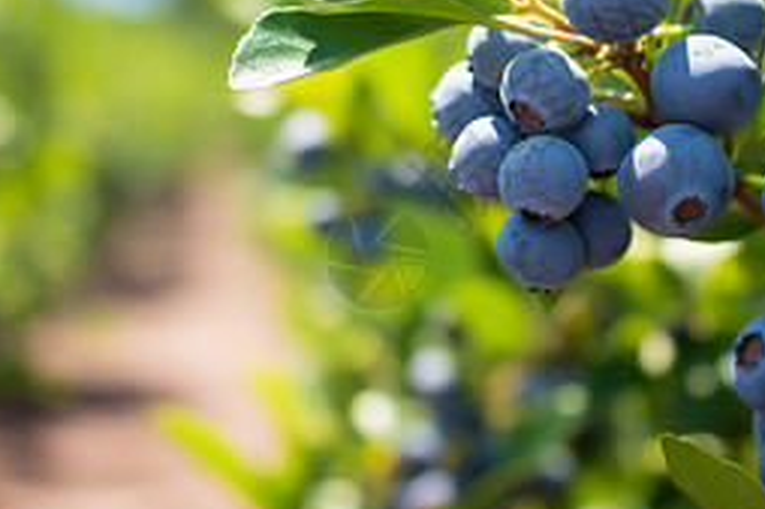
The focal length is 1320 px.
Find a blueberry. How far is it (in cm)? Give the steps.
Position in the image: (676, 182)
Endpoints: (621, 197), (730, 164)
Apparent size = sqrt((730 - 621)^2 + (197 - 164)^2) = 114 px
True size: about 1.5 cm
Distance = focal length * true size / apparent size = 1320 * 1.5 / 114 = 17.4 cm
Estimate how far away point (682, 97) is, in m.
0.184
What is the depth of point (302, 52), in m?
0.187
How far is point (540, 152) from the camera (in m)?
0.179
